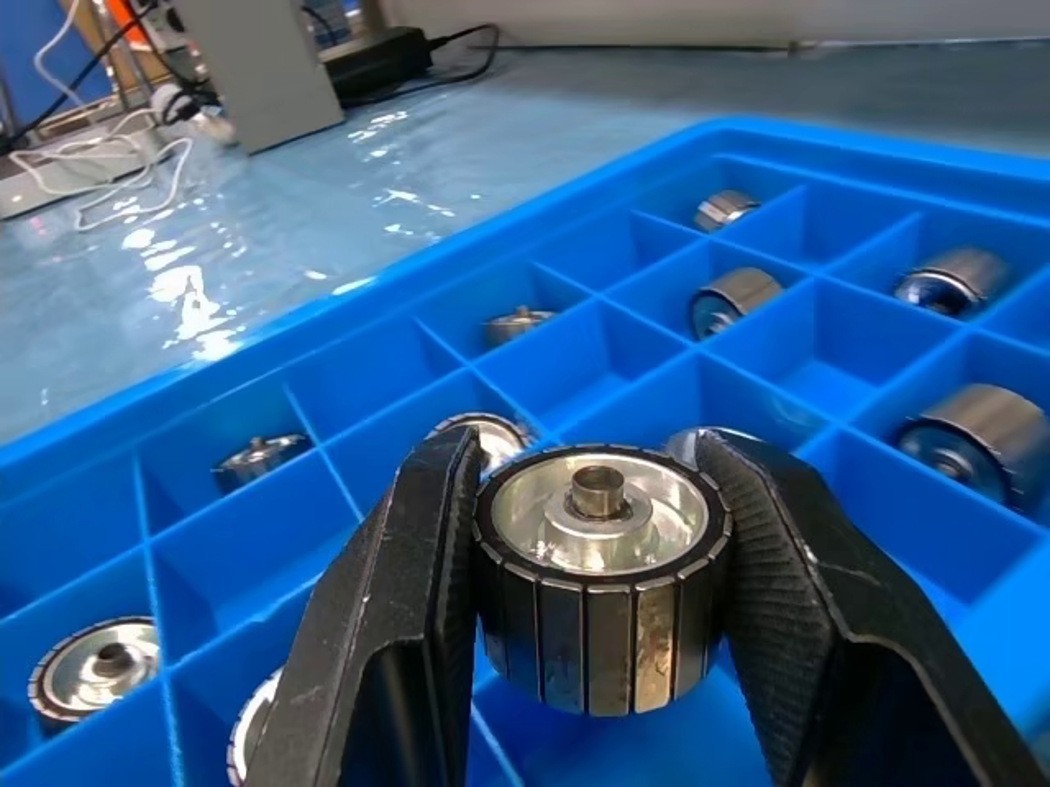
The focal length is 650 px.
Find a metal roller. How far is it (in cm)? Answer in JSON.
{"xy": [599, 566], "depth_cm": 7.5}
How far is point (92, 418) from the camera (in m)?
0.211
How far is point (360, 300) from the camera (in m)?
0.240
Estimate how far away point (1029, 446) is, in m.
0.147
